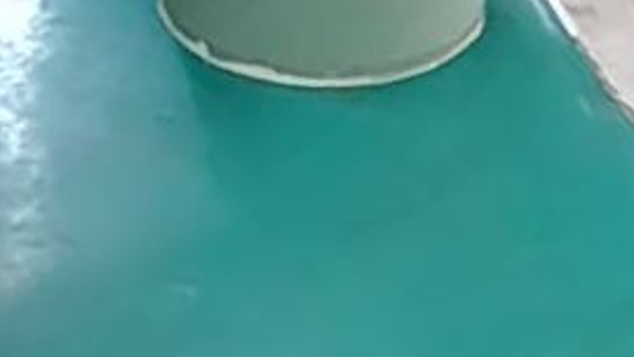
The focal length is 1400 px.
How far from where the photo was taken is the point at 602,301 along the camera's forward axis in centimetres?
38.8

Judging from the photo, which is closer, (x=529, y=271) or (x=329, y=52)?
(x=529, y=271)

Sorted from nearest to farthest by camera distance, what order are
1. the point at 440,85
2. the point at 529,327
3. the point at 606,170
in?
the point at 529,327, the point at 606,170, the point at 440,85

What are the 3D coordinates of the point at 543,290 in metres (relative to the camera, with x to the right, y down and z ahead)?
(0.064, 0.032, 0.399)

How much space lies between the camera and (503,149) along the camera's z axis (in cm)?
45.6

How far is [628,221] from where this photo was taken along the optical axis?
1.345 feet

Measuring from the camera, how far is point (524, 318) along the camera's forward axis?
391 mm

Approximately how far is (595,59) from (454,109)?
6.3 centimetres

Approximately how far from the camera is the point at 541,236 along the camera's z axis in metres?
0.417

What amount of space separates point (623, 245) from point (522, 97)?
9.6 cm

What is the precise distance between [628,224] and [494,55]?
0.113 metres

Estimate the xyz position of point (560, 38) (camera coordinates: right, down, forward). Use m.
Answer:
(0.089, -0.051, 0.511)

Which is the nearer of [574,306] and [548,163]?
[574,306]

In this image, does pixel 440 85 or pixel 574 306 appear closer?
pixel 574 306

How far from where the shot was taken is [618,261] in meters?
0.396

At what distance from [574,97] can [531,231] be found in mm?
78

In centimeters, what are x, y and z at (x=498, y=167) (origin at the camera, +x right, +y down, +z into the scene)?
(5.8, -0.3, 44.9)

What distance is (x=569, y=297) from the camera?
393mm

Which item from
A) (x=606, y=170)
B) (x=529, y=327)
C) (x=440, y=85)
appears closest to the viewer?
(x=529, y=327)

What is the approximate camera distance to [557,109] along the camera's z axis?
0.477 metres

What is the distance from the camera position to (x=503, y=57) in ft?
1.645

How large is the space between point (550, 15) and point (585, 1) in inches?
0.90

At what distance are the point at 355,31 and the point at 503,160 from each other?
0.386 feet
